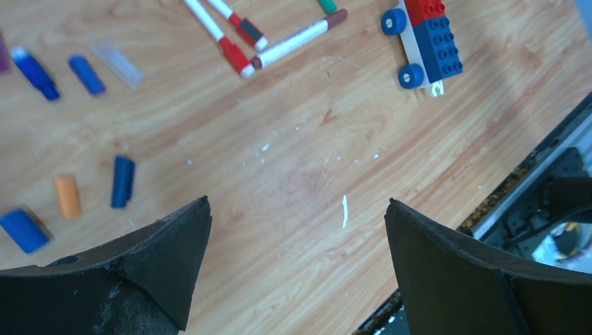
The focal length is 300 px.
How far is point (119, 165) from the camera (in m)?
0.236
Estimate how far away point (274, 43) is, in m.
0.298
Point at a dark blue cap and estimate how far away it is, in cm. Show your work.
Position in the image: (17, 223)
Endpoints: (7, 213), (39, 248)
Apparent size = √((39 − 7)² + (248 − 213)²) = 47 px
Physical size ≈ 3.2 cm
Depth = focal length × physical size / apparent size = 300 × 3.2 / 47 = 20.4 cm
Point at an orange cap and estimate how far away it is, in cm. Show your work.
Position in the image: (64, 183)
Endpoints: (63, 175), (71, 217)
Apparent size = √((71 − 63)² + (217 − 175)²) = 43 px
Physical size ≈ 3.2 cm
Depth = focal length × physical size / apparent size = 300 × 3.2 / 43 = 22.3 cm
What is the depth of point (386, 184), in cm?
33.9
